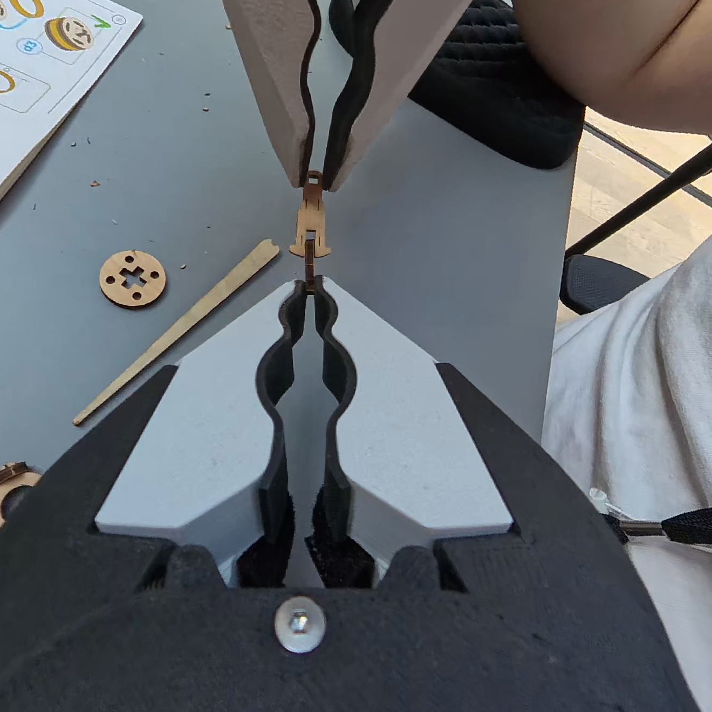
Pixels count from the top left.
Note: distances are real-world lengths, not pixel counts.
Report the point-to-point distance between the spot at pixel (79, 194) and the spot at pixel (402, 203).
=> Roughly 153 mm in a straight line.
Is it more than 340 mm from the camera to the spot at pixel (373, 188)?
=> No
Find which of the spot at pixel (79, 194) and the spot at pixel (469, 163) lies farther from the camera.
=> The spot at pixel (469, 163) is the farther one.
What's the distance to the spot at pixel (381, 611) from the camera position?
=> Close to 54 mm.
depth of the spot at pixel (76, 171)
=> Roughly 163 mm.
camera distance: the spot at pixel (402, 203) less than the spot at pixel (257, 361)?
=> No
Quick check: how far is the spot at pixel (257, 361) from the spot at pixel (381, 611)?
=> ~56 mm
